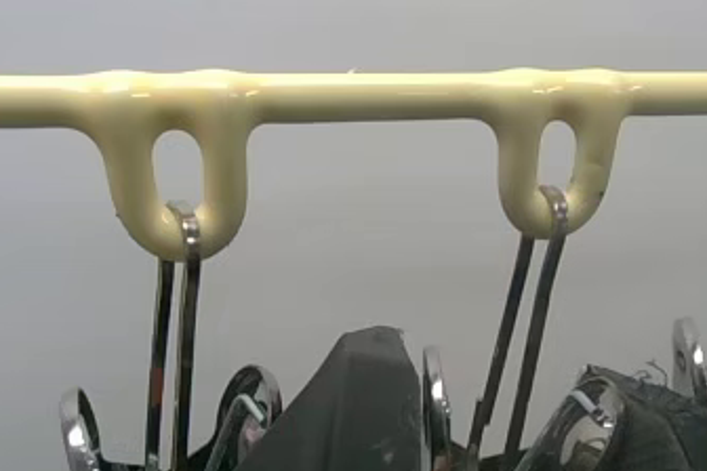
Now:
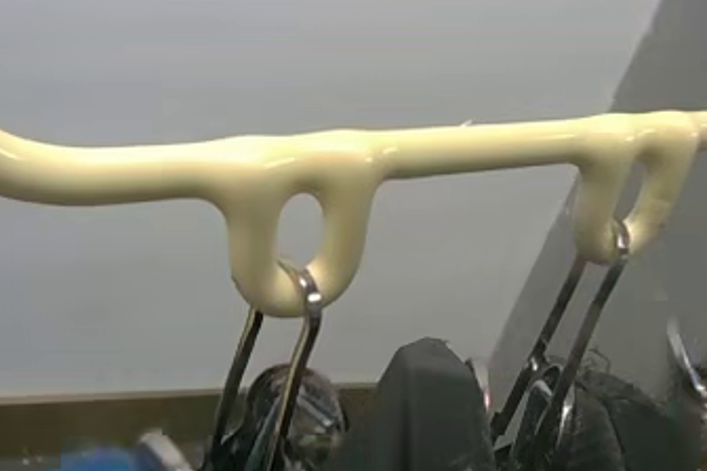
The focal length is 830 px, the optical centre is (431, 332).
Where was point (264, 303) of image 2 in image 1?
moved
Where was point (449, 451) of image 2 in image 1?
on the gripper
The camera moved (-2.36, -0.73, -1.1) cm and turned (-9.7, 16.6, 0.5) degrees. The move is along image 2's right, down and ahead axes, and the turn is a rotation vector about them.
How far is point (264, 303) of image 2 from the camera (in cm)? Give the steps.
Match in image 1: it moved, so can't triangulate
Estimated depth ≈ 10.5 cm
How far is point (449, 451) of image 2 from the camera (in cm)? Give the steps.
Match in image 1: it moves with the camera, so can't triangulate
Estimated depth ≈ 7.5 cm
